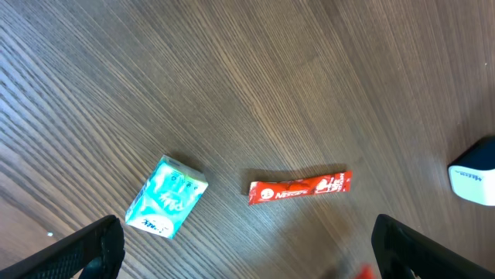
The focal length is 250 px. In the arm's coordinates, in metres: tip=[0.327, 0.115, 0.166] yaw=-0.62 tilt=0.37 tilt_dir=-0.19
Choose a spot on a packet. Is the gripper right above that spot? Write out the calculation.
Packet: at (175, 184)
Spot straight below the gripper: (188, 122)
Offset right in the picture ≈ -0.019 m
Offset up in the picture ≈ -0.054 m
Picture right, in the arm's axes = (cos(yaw), sin(yaw)) = (cos(-0.62), sin(-0.62)) = (0.814, -0.581)
Picture up, in the arm's axes = (-sin(yaw), cos(yaw)) = (0.581, 0.814)
Move = offset right · picture right + offset up · picture up = -0.019 · (0.814, -0.581) + (-0.054) · (0.581, 0.814) = (-0.047, -0.033) m
New position = tip + move = (0.327, 0.115) + (-0.047, -0.033) = (0.280, 0.082) m
Length of the move = √((-0.047)² + (-0.033)²) = 0.057 m
Lined up (within 0.02 m)? 0.057 ≥ 0.02, so no
